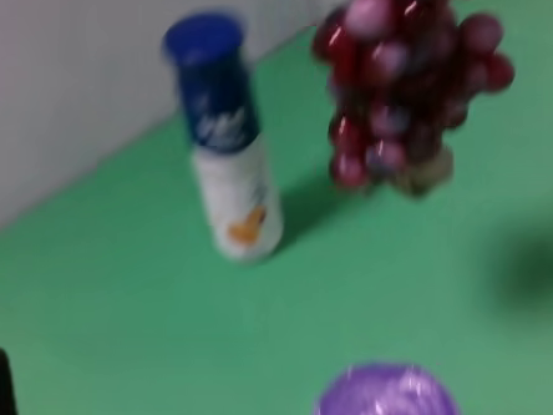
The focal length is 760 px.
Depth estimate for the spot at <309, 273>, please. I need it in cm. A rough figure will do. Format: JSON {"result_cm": 43}
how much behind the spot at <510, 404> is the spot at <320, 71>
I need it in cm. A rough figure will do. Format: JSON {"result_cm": 21}
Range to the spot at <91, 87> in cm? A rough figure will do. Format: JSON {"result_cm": 54}
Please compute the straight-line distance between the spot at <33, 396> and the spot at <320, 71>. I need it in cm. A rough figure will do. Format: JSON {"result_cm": 31}
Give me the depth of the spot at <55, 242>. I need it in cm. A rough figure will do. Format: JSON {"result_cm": 47}
